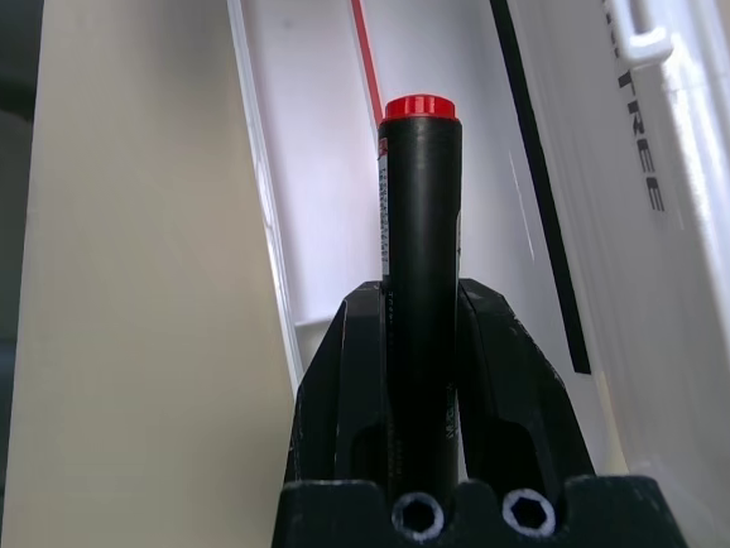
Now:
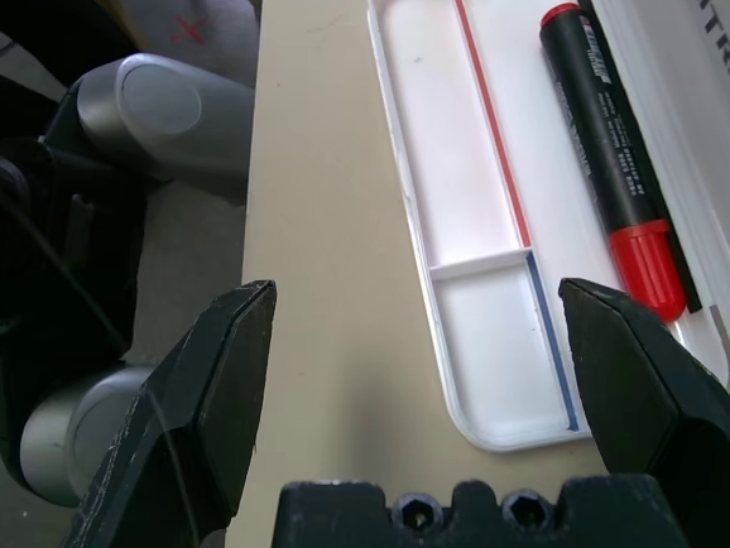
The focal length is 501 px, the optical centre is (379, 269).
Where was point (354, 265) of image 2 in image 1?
[195, 305]
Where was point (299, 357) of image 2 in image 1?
[121, 425]
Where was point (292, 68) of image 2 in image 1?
[106, 7]
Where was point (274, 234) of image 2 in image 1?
[81, 257]
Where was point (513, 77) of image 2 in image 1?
[406, 73]
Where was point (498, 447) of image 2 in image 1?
hidden
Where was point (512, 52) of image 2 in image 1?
[407, 38]
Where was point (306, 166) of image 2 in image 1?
[128, 161]
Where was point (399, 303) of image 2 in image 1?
[253, 355]
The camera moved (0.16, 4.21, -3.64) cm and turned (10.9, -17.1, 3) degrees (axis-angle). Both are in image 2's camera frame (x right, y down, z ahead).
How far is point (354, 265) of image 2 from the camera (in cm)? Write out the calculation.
Match in image 1: (195, 305)
Lens distortion: small
With the camera's turn undone = (195, 305) rotated by (-10.9, 17.1, -3) degrees = (354, 404)
Disparity in y = 404 - 265 = 139 px
Pixels from centre = 404 - 269 = 135 px
Depth = (focal length * move down - pixels from centre * move ahead) / disparity = (501 * 4.21 - 135 * (-3.64)) / 139 = (2109.21 - (-491.4)) / 139 = 2600.61 / 139 = 18.7 cm
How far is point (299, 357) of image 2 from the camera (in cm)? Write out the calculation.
Match in image 1: (121, 425)
Lens distortion: small
With the camera's turn undone = (121, 425) rotated by (-10.9, 17.1, -3) degrees = (287, 525)
Disparity in y = 525 - 357 = 168 px
Pixels from centre = 525 - 269 = 256 px
Depth = (focal length * move down - pixels from centre * move ahead) / disparity = (501 * 4.21 - 256 * (-3.64)) / 168 = (2109.21 - (-931.84)) / 168 = 3041.05 / 168 = 18.1 cm
